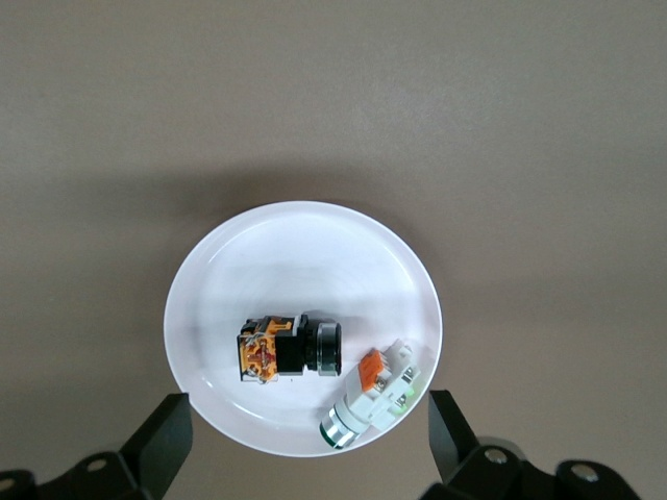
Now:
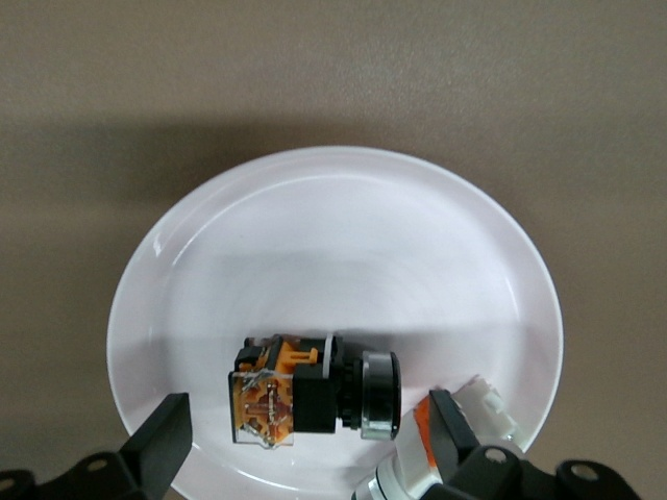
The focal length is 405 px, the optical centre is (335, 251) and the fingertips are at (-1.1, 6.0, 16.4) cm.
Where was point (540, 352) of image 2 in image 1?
[430, 320]
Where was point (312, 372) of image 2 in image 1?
[287, 333]
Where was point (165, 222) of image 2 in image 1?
[196, 249]
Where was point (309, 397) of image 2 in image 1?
[285, 349]
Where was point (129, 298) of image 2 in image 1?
[175, 297]
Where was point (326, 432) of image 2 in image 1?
[297, 372]
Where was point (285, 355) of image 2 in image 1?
[271, 326]
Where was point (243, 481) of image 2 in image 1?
[248, 416]
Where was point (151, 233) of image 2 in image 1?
[190, 256]
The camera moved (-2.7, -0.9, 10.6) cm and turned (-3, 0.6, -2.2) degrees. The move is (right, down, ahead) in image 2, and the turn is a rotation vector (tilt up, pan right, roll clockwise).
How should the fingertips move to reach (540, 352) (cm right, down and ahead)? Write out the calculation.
Match in image 1: (430, 320)
Lens distortion: small
With the camera's turn undone = (430, 320) rotated by (3, -0.6, 2.2) degrees = (423, 302)
Parallax in x = 423 - 540 = -117 px
Pixels from centre = 423 - 335 = 88 px
Depth = (focal length × move right - pixels from centre × move ahead) / parallax = (405 × (-2.7) - 88 × 10.6) / (-117) = (-1093.5 - 932.8) / (-117) = -2026.3 / (-117) = 17.3 cm
Right of the camera = (x - centre x) × depth / focal length = (540 - 335) × 17.3 / 405 = 8.8 cm
Down from the camera = (y - centre y) × depth / focal length = (352 - 251) × 17.3 / 405 = 4.3 cm
From the fingertips = (right, down, depth) - fingertips = (8.8, 4.3, 17.3) - (-1.1, 6.0, 16.4) = (9.9, -1.7, 0.9) cm
Between the fingers? no
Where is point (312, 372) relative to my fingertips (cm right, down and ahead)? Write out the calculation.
Match in image 1: (287, 333)
Lens distortion: small
With the camera's turn undone = (287, 333) rotated by (3, -0.6, 2.2) degrees = (280, 309)
Parallax in y = 309 - 372 = -63 px
Pixels from centre = 309 - 251 = 58 px
Depth = (focal length × move down - pixels from centre × move ahead) / parallax = (405 × (-0.9) - 58 × 10.6) / (-63) = (-364.5 - 614.8) / (-63) = -979.3 / (-63) = 15.5 cm
Right of the camera = (x - centre x) × depth / focal length = (312 - 335) × 15.5 / 405 = -0.9 cm
Down from the camera = (y - centre y) × depth / focal length = (372 - 251) × 15.5 / 405 = 4.6 cm
From the fingertips = (right, down, depth) - fingertips = (-0.9, 4.6, 15.5) - (-1.1, 6.0, 16.4) = (0.2, -1.4, -0.9) cm
Between the fingers? maybe
